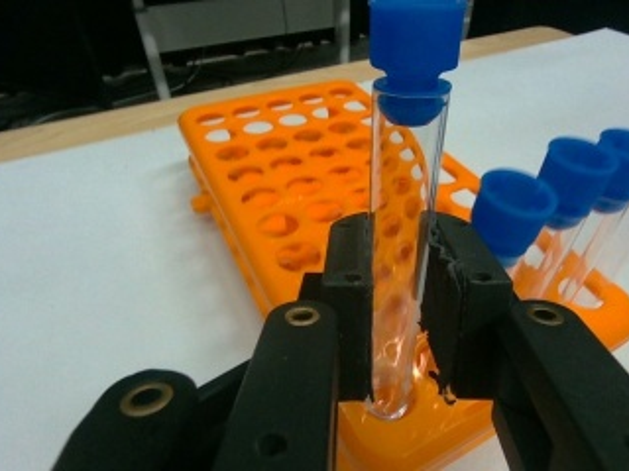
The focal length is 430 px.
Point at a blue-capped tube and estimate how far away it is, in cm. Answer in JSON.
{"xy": [413, 24], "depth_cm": 5.9}
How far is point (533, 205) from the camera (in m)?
0.093
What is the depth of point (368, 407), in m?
0.124
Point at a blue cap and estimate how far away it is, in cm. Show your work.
Location: (515, 203)
Edges: (479, 193), (537, 233)
Size in pixels = √((537 − 479)² + (233 − 193)²) = 70 px
True size ≈ 1.5 cm
Distance from the camera = focal length × true size ÷ size in pixels = 430 × 1.5 ÷ 70 = 9.2 cm
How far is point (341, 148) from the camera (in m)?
0.240
